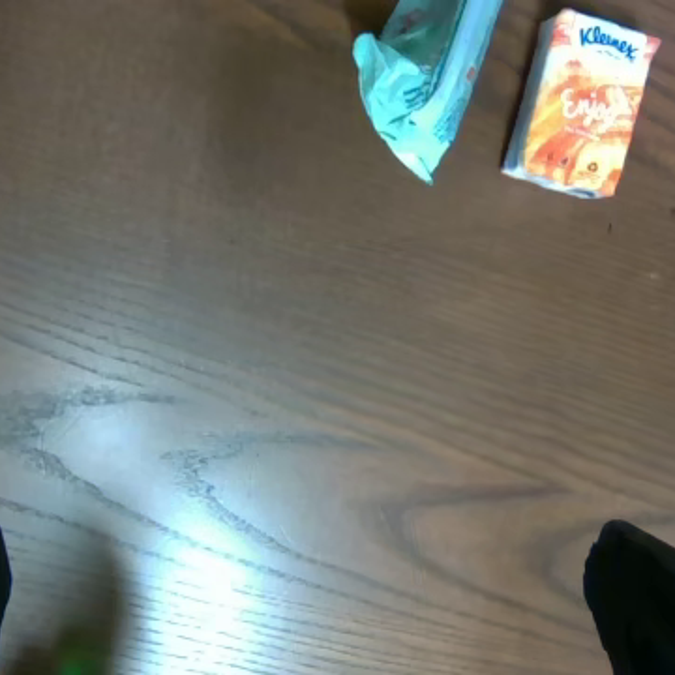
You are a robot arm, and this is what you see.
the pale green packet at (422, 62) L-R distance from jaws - Right by 5.5 centimeters.
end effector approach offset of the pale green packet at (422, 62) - 22.1 centimeters.
